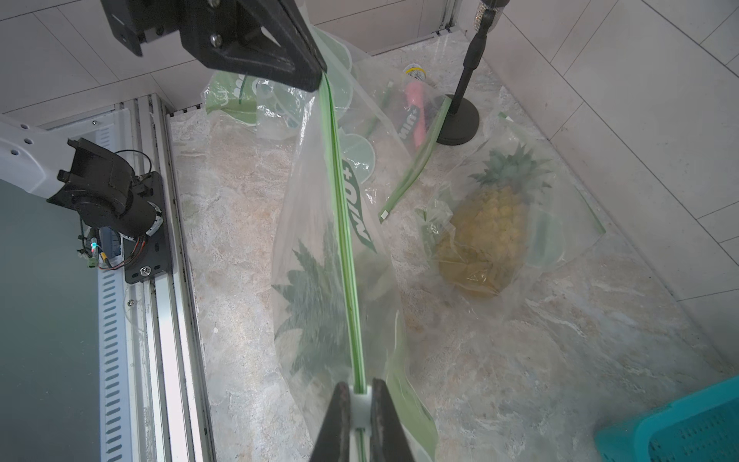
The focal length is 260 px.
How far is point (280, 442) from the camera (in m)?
0.352
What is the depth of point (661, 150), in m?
0.369
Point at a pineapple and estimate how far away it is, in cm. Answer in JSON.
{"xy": [481, 252], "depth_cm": 32.6}
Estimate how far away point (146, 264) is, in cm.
43.5
